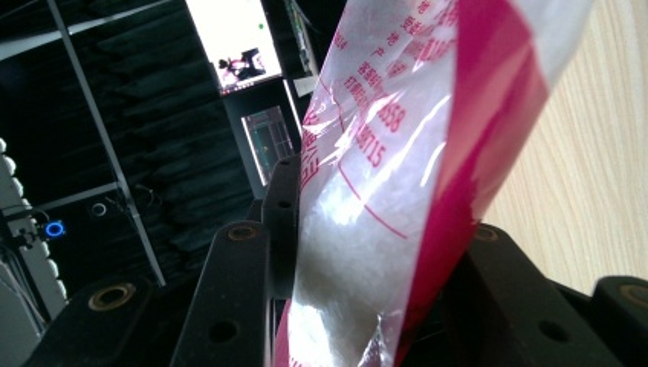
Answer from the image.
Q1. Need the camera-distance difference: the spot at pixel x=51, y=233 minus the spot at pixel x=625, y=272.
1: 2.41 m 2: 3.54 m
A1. 1

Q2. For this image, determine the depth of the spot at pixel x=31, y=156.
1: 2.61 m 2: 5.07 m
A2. 1

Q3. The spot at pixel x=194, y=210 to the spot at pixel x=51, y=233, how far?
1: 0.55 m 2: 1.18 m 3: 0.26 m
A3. 2

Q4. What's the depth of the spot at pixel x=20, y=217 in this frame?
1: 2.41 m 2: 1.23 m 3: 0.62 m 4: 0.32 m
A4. 1

